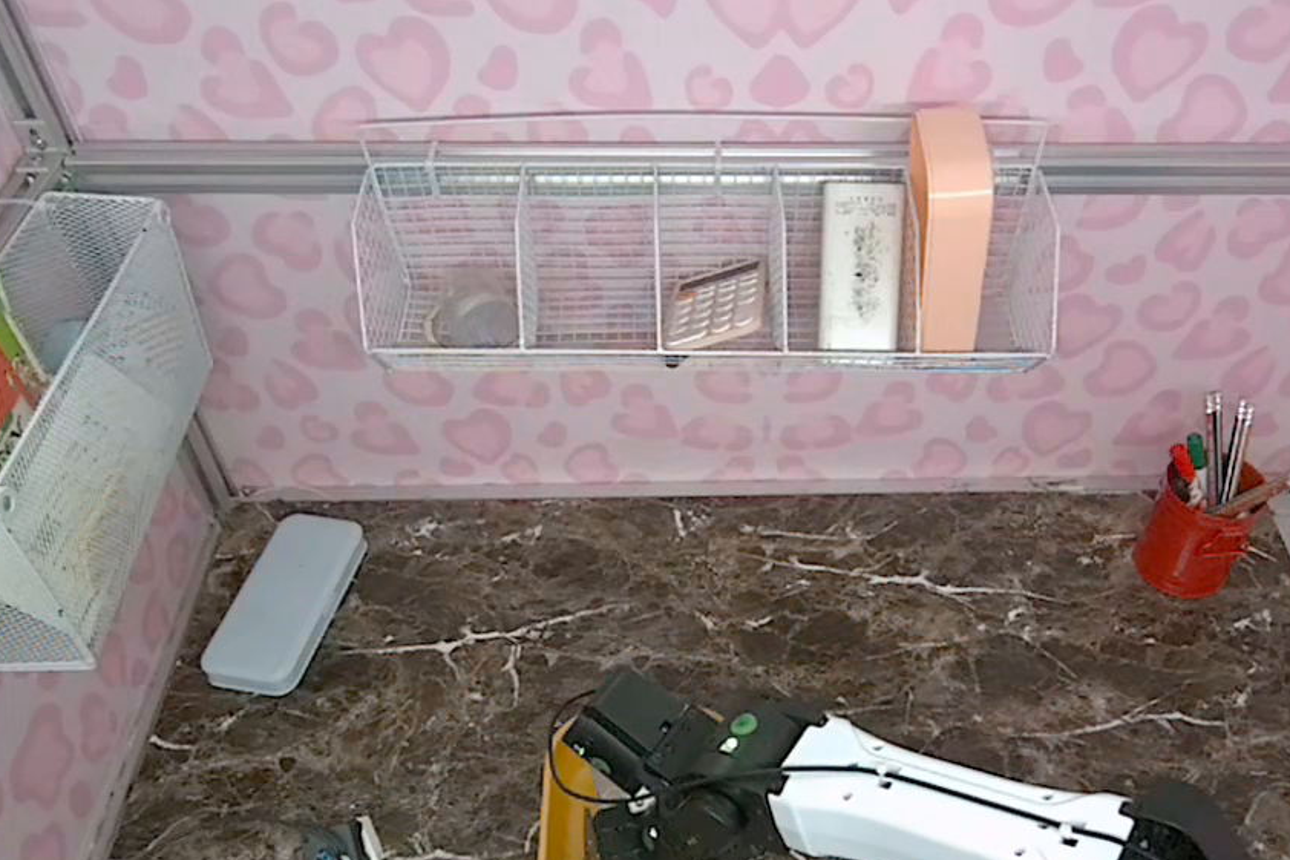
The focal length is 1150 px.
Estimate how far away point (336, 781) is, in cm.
101.9
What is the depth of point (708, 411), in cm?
119.9
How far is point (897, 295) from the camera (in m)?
0.954
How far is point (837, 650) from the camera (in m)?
1.102
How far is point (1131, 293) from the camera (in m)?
1.098
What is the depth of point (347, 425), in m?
1.214
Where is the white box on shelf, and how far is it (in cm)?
(860, 223), 93.5 cm
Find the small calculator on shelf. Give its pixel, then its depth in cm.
(730, 301), 95.9 cm
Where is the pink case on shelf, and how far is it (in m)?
(952, 158), 0.831 m
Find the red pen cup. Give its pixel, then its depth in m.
(1186, 552), 1.132 m
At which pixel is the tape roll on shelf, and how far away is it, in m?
(468, 319), 0.946 m
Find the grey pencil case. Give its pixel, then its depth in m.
(291, 589), 1.133 m
